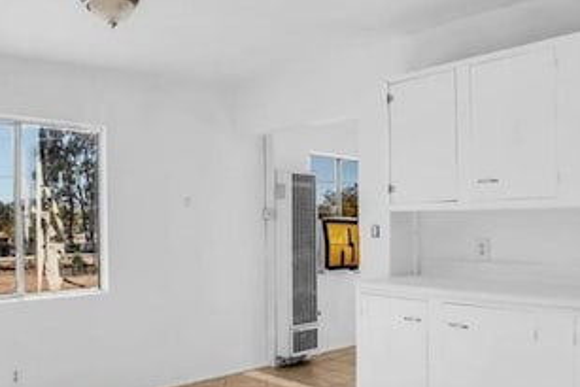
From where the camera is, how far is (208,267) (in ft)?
16.0

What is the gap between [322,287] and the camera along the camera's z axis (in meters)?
5.80

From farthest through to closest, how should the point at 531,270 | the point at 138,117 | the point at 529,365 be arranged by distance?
the point at 138,117
the point at 531,270
the point at 529,365

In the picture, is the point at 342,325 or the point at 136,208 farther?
the point at 342,325

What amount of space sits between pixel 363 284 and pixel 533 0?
5.86ft

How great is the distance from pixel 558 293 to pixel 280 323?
9.70 feet

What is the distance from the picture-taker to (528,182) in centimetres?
294

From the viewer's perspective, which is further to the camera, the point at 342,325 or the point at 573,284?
the point at 342,325

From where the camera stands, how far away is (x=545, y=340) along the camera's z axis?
2.65 meters

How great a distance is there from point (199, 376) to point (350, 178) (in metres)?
2.83

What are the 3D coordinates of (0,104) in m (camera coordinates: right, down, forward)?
(-1.99, -0.61, 3.80)

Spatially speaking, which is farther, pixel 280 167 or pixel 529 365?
pixel 280 167

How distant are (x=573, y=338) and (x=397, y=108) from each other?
156cm

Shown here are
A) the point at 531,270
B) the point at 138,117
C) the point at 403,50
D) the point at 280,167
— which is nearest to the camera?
the point at 531,270

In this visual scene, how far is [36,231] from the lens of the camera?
3.99 m

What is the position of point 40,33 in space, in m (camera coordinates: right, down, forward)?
(-1.51, -0.96, 3.40)

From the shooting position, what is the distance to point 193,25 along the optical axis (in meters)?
3.46

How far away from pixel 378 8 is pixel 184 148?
2.13 m

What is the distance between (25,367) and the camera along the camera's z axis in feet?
12.4

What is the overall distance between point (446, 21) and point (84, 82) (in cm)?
256

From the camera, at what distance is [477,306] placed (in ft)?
9.42

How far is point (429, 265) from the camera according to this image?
3.69m

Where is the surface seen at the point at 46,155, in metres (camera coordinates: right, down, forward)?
(-1.81, -0.28, 4.10)
